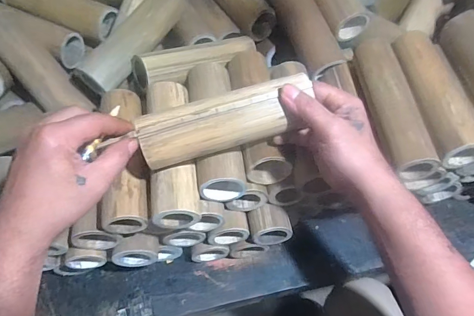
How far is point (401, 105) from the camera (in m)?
0.416
